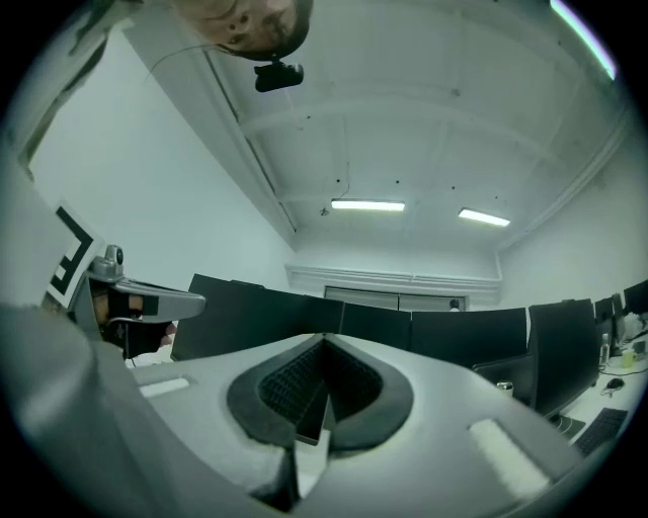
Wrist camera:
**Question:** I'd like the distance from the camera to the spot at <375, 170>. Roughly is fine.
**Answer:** Approximately 2.4 meters

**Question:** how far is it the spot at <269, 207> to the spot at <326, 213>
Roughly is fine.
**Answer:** Approximately 1.2 meters

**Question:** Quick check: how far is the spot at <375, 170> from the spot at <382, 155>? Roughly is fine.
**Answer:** Approximately 0.3 meters

